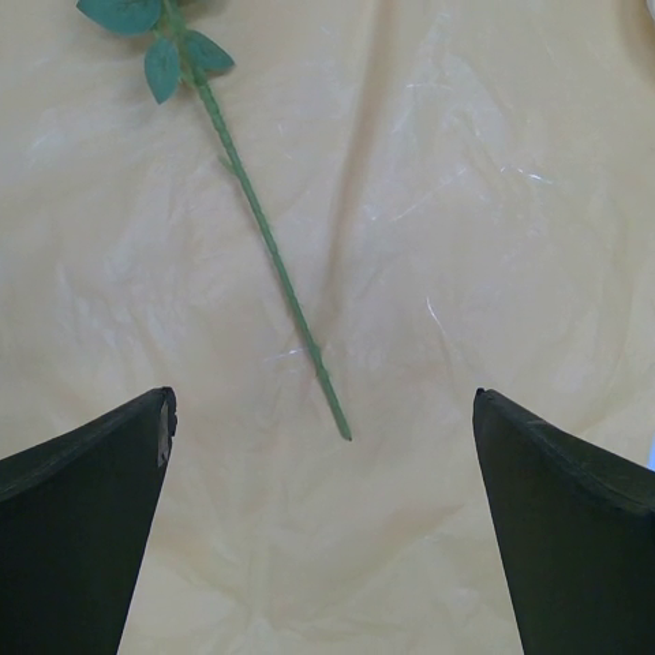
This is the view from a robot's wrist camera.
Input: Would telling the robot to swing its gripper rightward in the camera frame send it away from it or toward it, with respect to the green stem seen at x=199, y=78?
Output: Away from it.
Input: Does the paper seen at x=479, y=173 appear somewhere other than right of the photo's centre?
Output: No.
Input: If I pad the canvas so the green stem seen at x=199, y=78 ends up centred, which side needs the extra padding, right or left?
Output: Left.
